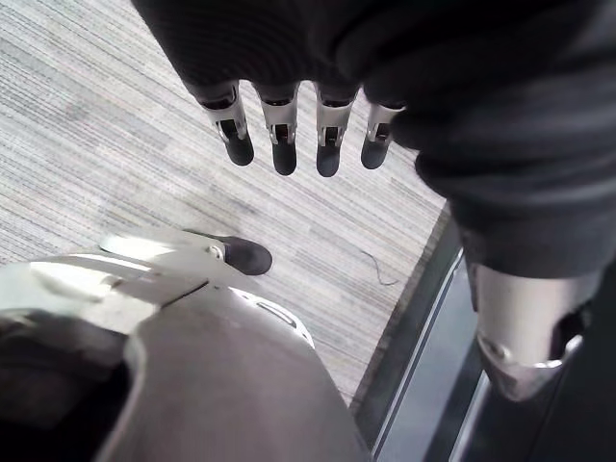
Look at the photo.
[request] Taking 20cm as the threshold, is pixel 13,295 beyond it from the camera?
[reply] No
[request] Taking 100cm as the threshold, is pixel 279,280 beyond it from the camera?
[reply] No
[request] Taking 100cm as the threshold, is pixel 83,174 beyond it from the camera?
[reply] No
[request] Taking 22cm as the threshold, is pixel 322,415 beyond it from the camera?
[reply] No
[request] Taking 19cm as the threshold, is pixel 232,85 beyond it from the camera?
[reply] No
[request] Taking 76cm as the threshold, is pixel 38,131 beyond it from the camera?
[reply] No
